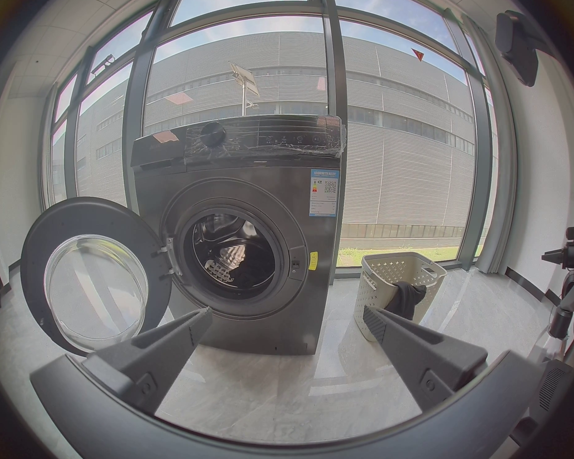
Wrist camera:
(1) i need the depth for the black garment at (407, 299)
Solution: 46.6 centimetres or so.
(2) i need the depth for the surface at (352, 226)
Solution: 105.0 centimetres or so.
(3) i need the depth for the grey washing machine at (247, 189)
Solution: 37.1 centimetres or so.
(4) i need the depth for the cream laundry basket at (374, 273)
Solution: 58.1 centimetres or so.
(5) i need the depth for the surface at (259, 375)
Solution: 49.0 centimetres or so.
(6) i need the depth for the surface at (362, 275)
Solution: 69.3 centimetres or so.
